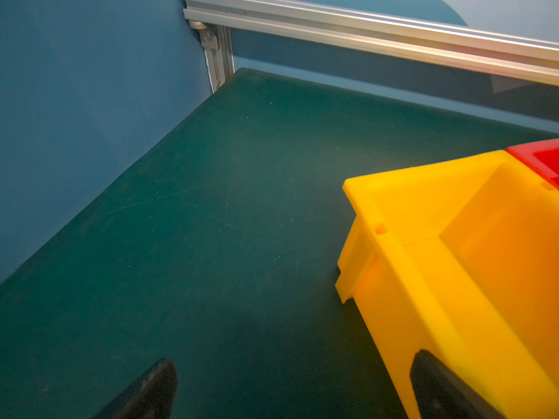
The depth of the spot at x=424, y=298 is 8.9 centimeters.
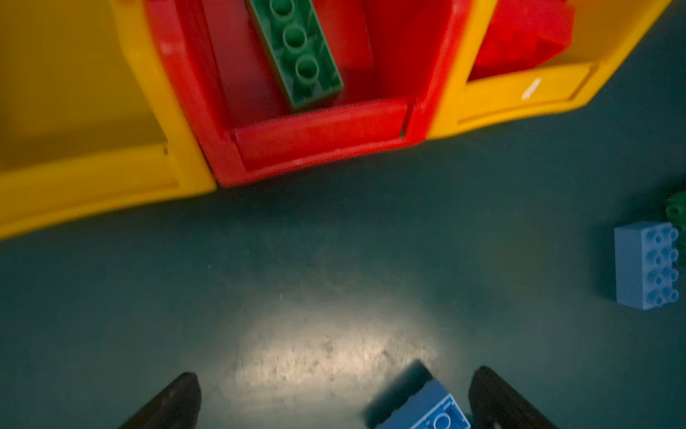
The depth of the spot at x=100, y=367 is 15.9 centimeters.
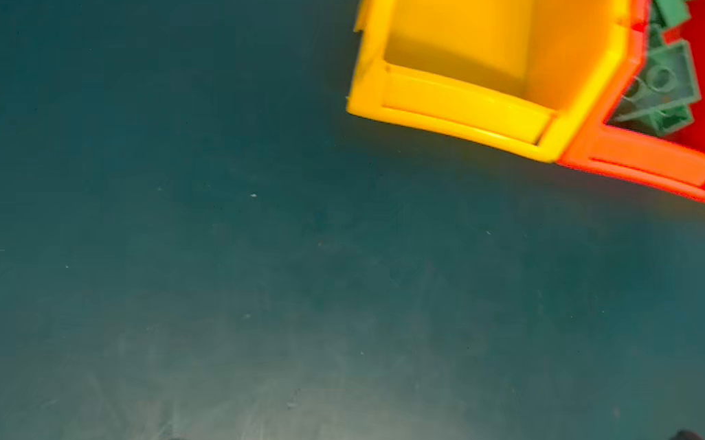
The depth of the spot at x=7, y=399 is 23.4 centimeters.
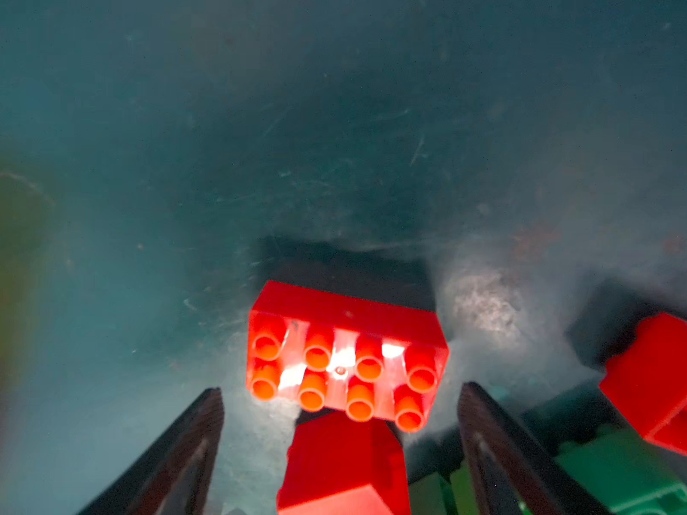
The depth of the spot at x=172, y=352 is 12.4 centimeters.
